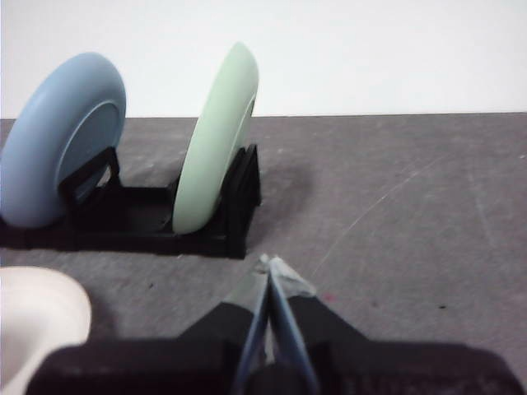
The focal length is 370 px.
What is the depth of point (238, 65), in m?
0.305
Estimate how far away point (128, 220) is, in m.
0.435
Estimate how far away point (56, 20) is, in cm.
74.9
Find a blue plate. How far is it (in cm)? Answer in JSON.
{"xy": [66, 136], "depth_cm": 33.1}
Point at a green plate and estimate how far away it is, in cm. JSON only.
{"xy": [216, 141], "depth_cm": 28.6}
